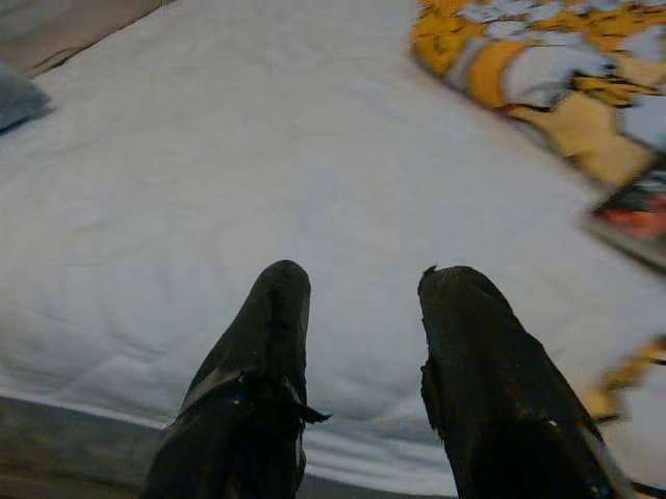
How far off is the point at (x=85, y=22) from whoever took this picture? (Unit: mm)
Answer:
915
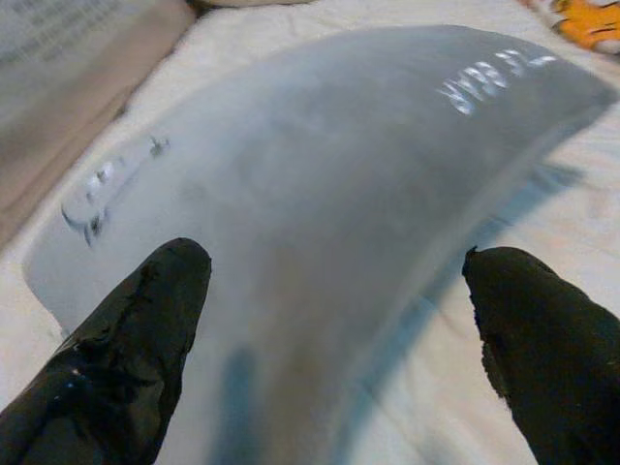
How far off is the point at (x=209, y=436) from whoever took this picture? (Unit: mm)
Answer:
133
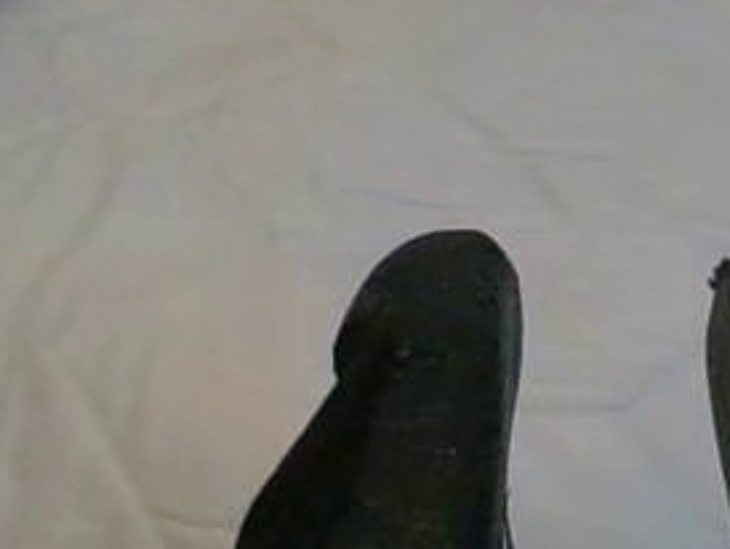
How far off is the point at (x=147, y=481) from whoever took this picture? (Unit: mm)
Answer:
356
